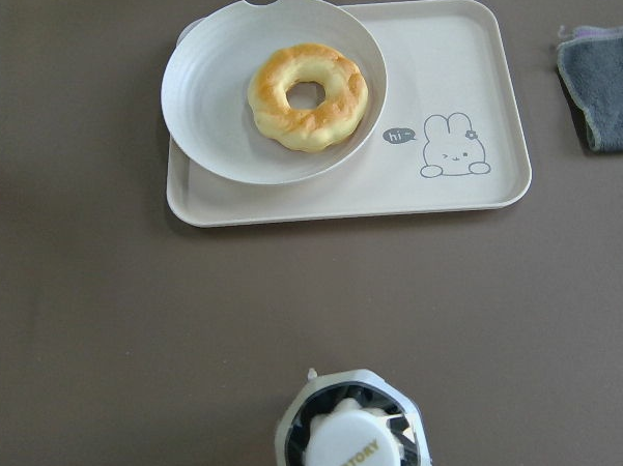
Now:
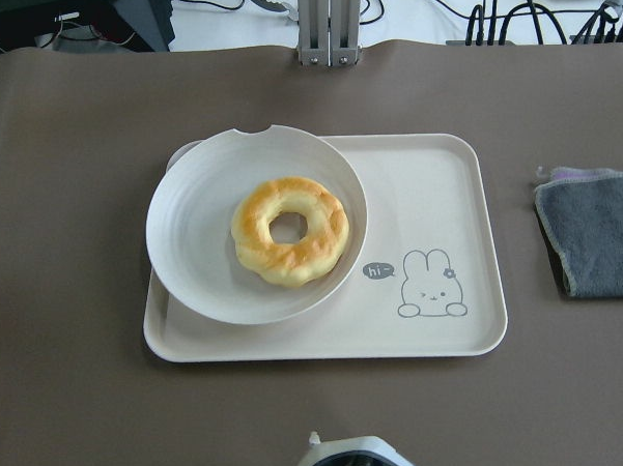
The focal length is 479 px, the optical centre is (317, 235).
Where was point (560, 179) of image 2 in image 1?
[583, 37]
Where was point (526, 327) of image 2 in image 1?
[549, 182]
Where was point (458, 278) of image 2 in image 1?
[480, 138]
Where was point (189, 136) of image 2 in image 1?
[197, 13]
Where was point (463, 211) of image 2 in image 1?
[484, 75]
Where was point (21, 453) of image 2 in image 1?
[54, 316]
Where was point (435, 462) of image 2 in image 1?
[462, 307]
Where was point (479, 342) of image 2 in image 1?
[503, 195]
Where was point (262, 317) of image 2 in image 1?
[284, 180]
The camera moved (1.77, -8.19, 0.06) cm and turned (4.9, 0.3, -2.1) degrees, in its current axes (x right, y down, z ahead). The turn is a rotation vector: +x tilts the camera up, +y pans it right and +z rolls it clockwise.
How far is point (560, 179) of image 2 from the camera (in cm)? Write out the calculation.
In image 1: (583, 37)
Lens distortion: small
With the camera's turn undone = (583, 37) rotated by (-4.9, -0.3, 2.1) degrees = (578, 93)
Shift in y = 93 - 179 = -86 px
Pixels from centre = 93 - 235 = -142 px
Depth = (focal length × move down - pixels from centre × move ahead) / shift = (479 × (-8.19) - (-142) × 0.06) / (-86) = (-3923.01 - (-8.52)) / (-86) = -3914.49 / (-86) = 45.5 cm
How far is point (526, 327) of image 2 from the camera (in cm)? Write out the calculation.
In image 1: (549, 182)
Lens distortion: small
With the camera's turn undone = (549, 182) rotated by (-4.9, -0.3, 2.1) degrees = (546, 232)
Shift in y = 232 - 327 = -95 px
Pixels from centre = 232 - 235 = -3 px
Depth = (focal length × move down - pixels from centre × move ahead) / shift = (479 × (-8.19) - (-3) × 0.06) / (-95) = (-3923.01 - (-0.18)) / (-95) = -3922.83 / (-95) = 41.3 cm
